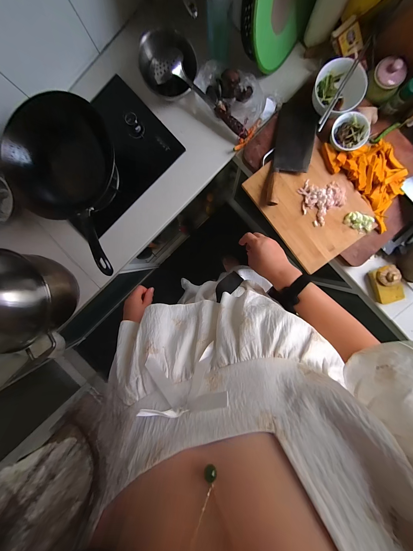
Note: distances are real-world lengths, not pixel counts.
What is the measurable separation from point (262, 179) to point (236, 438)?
601mm

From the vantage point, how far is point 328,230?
0.584m

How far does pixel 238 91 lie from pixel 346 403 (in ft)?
2.446

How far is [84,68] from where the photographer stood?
0.619 meters

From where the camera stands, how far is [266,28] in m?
0.480

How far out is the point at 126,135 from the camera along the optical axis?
1.968ft

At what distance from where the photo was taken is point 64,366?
1322mm

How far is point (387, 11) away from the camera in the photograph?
0.511m

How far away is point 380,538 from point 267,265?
0.325 meters

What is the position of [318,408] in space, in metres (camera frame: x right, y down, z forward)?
(0.089, 0.106, 0.159)

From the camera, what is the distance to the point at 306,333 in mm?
247

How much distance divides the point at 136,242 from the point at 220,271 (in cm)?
87.9

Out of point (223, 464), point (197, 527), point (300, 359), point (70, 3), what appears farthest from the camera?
point (70, 3)

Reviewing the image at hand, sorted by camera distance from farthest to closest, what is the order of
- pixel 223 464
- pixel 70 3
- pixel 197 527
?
1. pixel 70 3
2. pixel 223 464
3. pixel 197 527

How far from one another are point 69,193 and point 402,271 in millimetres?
1014

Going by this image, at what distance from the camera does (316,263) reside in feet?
1.956

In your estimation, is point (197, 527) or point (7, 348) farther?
point (7, 348)

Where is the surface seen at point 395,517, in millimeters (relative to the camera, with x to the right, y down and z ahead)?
(106, 135, 112)

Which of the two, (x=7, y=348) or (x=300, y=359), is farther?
(x=7, y=348)

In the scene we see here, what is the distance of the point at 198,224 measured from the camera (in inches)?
52.32

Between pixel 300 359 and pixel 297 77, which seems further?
pixel 297 77

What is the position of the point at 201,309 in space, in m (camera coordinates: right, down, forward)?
(-0.008, 0.054, 0.313)

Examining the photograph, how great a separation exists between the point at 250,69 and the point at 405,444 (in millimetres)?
838
